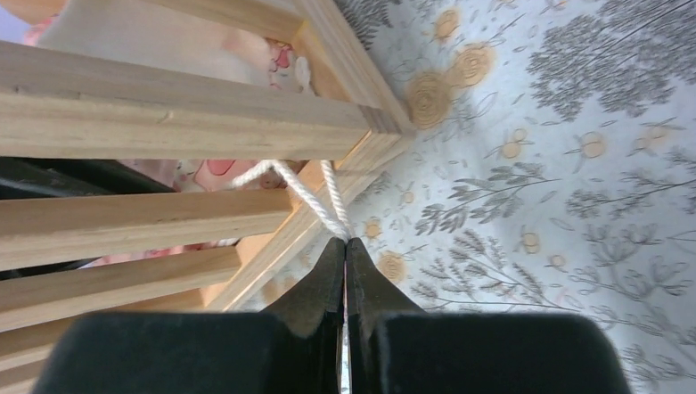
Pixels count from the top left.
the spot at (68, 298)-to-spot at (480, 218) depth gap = 8 centimeters
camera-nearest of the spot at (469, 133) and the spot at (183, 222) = the spot at (183, 222)
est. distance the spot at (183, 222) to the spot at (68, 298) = 7 centimeters
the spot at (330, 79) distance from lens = 20 centimeters
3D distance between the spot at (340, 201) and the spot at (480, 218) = 14 centimeters
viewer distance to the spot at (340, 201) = 18 centimeters
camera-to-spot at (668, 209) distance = 20 centimeters
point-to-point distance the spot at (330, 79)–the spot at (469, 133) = 13 centimeters
